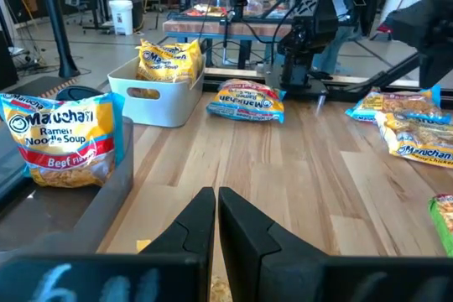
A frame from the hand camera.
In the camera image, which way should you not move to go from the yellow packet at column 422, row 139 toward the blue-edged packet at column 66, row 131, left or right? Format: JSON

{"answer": "right"}

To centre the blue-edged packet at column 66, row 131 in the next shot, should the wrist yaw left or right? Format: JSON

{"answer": "left"}

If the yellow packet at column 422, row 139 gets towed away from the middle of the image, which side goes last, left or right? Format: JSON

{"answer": "left"}

